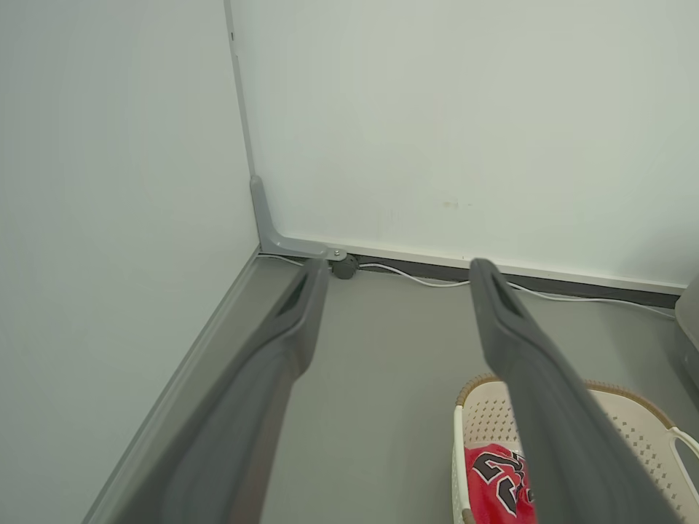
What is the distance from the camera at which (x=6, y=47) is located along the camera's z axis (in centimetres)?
26.3

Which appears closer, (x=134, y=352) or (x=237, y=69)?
(x=134, y=352)

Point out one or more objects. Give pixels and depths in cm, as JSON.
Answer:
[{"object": "jersey", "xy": [496, 481], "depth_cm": 38.6}]

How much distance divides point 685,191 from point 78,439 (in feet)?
3.16

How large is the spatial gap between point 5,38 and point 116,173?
0.14 metres

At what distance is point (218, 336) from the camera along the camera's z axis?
657 millimetres

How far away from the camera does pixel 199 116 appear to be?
51.1 centimetres

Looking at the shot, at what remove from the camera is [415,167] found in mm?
653

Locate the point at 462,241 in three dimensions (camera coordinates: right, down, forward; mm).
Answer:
(238, -42, 732)

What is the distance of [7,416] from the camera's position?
0.31 meters

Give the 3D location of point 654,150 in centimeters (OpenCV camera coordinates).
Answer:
(52.7, -19.4, 55.0)

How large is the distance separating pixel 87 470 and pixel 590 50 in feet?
2.77

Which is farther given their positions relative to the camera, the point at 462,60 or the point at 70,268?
the point at 462,60

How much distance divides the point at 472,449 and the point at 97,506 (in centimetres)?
44.4

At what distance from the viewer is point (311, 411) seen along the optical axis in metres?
0.55

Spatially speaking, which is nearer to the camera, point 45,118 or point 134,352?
point 45,118

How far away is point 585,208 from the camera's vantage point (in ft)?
2.09

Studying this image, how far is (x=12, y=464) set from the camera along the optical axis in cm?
31.4
